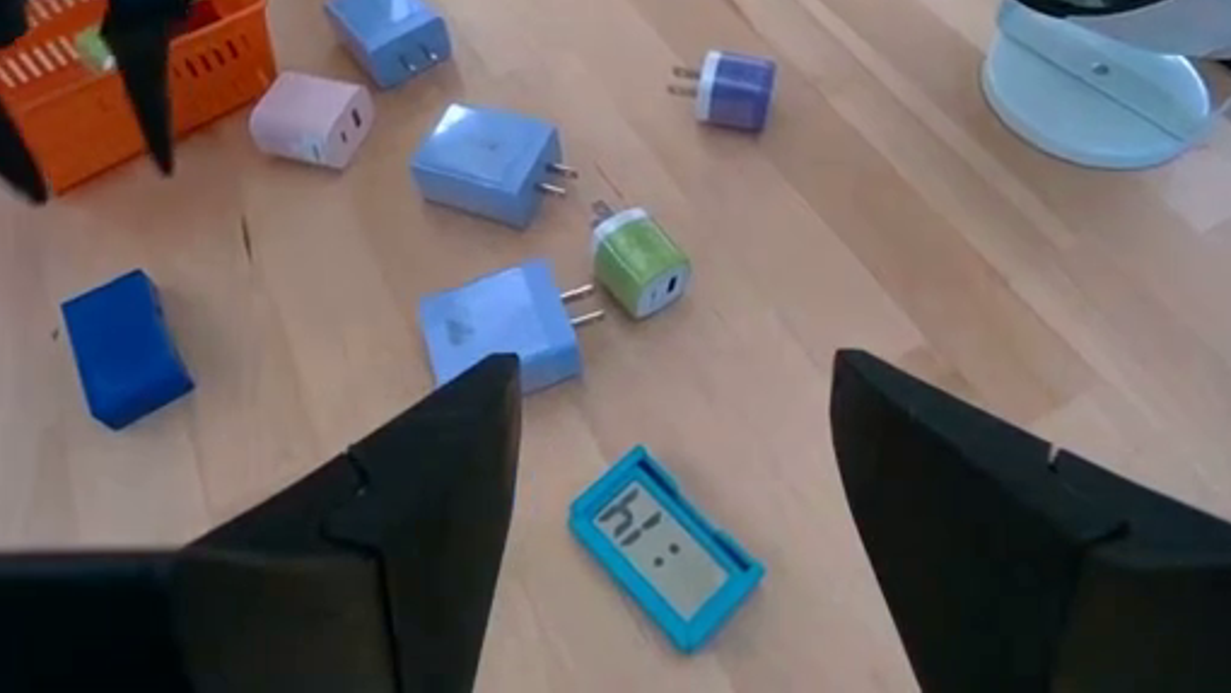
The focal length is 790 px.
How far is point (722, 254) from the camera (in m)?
0.35
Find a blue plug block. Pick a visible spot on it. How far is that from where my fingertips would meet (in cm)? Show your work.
Where the fingertips would meet: pixel (686, 386), depth: about 10.9 cm
Blue plug block: pixel (389, 27), depth: about 41.1 cm
Forward = object depth - fingertip depth = 41.1 - 10.9 = 30.2 cm
Right of the fingertips: about -12.6 cm
Down from the fingertips: about -13.6 cm
Total distance = sqrt(forward^2 + right^2 + down^2) = sqrt(30.2^2 + (-12.6)^2 + (-13.6)^2) = 35.4 cm
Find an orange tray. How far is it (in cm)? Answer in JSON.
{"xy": [68, 102], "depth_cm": 35.2}
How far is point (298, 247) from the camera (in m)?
0.36
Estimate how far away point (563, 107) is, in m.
0.41
